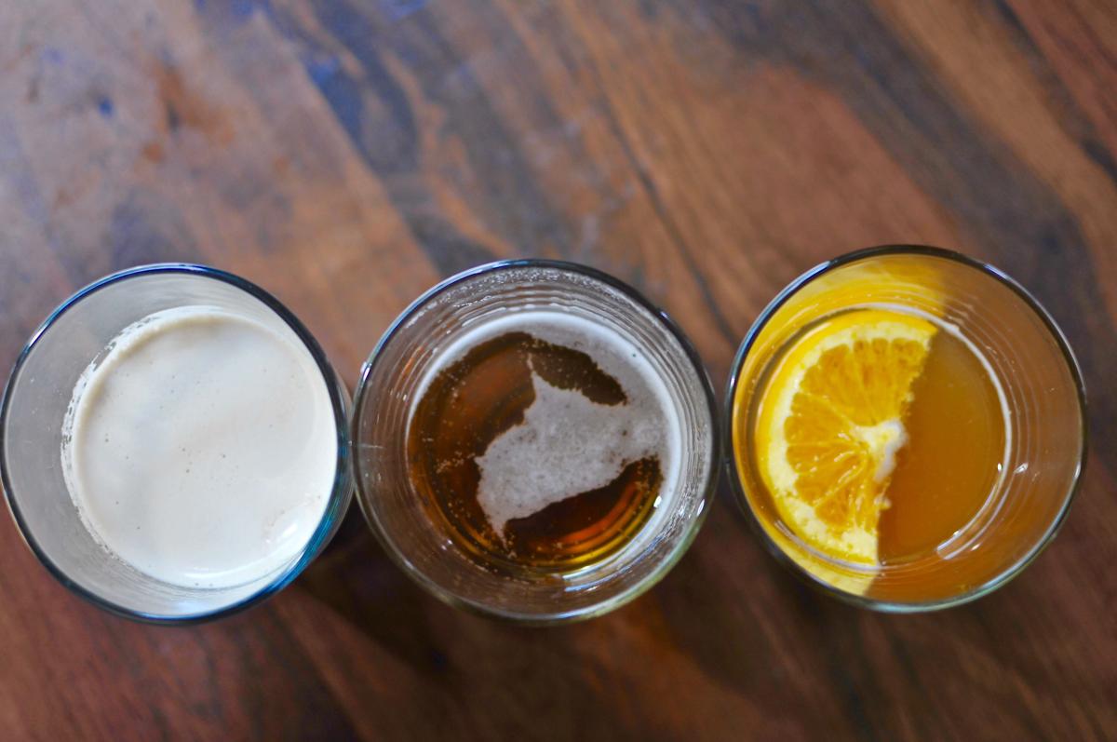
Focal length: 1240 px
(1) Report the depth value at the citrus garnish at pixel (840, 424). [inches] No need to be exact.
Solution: 11
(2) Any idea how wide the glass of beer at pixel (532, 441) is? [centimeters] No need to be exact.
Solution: 9
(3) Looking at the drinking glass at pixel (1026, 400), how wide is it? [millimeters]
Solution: 83
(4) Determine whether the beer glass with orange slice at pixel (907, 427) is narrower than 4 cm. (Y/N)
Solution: N
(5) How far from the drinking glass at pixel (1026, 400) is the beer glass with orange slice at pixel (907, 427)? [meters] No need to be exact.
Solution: 0.03
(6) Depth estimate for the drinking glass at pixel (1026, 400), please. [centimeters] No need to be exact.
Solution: 29
